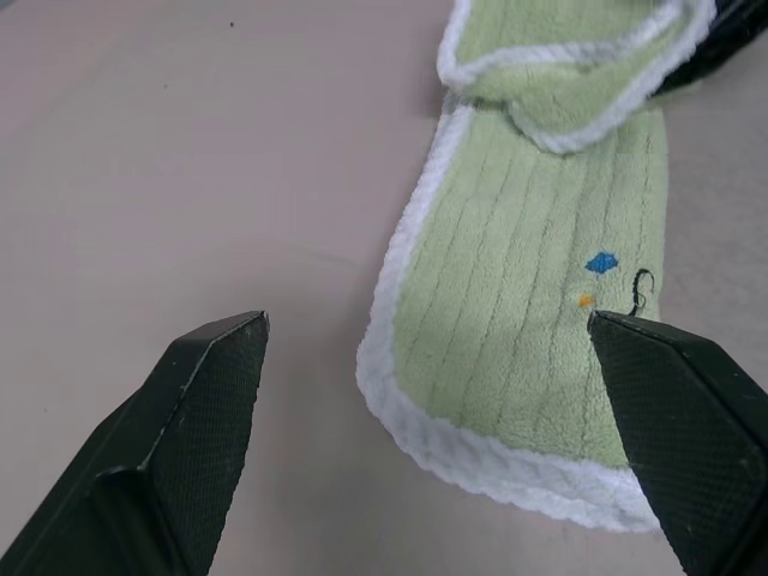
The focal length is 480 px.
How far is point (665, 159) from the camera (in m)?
0.206
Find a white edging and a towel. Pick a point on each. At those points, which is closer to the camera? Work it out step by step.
White edging: at (593, 495), depth ≈ 13.3 cm
Towel: at (532, 225), depth ≈ 20.4 cm
Depths: 13.3 < 20.4
Closer: white edging
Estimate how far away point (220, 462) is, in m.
0.075
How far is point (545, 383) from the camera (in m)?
0.153
